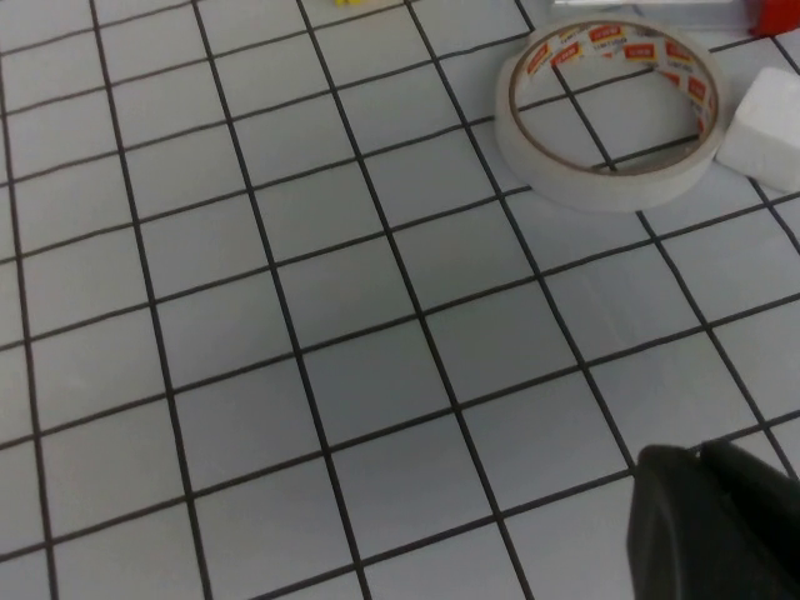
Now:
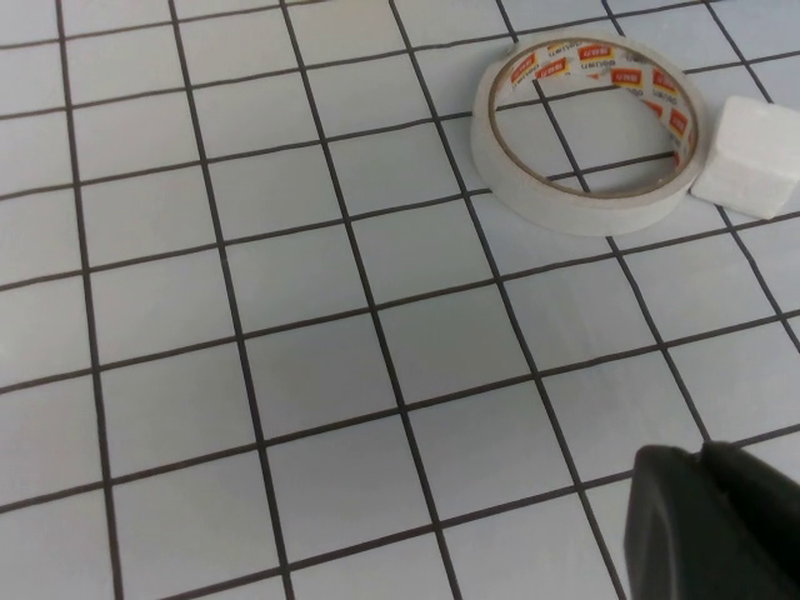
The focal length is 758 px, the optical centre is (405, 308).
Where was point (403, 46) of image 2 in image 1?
[428, 57]
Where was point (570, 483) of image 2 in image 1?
[625, 467]
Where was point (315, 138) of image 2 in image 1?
[351, 155]
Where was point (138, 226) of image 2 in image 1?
[195, 256]
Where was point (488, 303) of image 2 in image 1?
[530, 299]
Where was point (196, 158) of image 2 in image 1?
[243, 187]
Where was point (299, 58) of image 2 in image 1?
[329, 79]
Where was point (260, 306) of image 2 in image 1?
[314, 322]
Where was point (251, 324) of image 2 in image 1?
[307, 339]
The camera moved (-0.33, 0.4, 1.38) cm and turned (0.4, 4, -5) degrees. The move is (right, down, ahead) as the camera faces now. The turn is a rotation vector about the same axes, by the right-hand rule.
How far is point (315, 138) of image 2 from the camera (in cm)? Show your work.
Same point in image 1: (351, 155)
Lens distortion: small
Corrected for the turn = (351, 155) rotated by (-0.4, -4, 5) degrees = (311, 153)
Shift in y = 153 - 138 = 15 px
Pixels from centre = 153 - 308 = -155 px
Depth = (focal length · move down - pixels from centre · move ahead) / shift = (758 · 0.4 - (-155) · 1.38) / 15 = (303.2 - (-213.9)) / 15 = 517.1 / 15 = 34.5 cm
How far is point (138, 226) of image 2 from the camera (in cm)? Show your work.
Same point in image 1: (195, 256)
Lens distortion: small
Corrected for the turn = (195, 256) rotated by (-0.4, -4, 5) degrees = (142, 239)
Shift in y = 239 - 226 = 13 px
Pixels from centre = 239 - 308 = -69 px
Depth = (focal length · move down - pixels from centre · move ahead) / shift = (758 · 0.4 - (-69) · 1.38) / 13 = (303.2 - (-95.22)) / 13 = 398.42 / 13 = 30.6 cm
